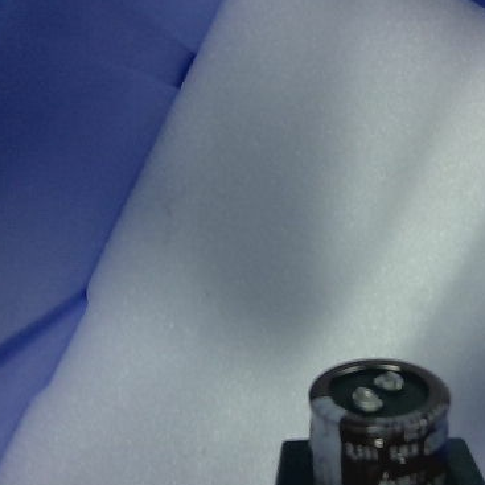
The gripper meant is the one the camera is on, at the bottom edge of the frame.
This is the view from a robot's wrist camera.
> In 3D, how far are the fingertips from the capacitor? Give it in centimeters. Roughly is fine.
~5 centimeters
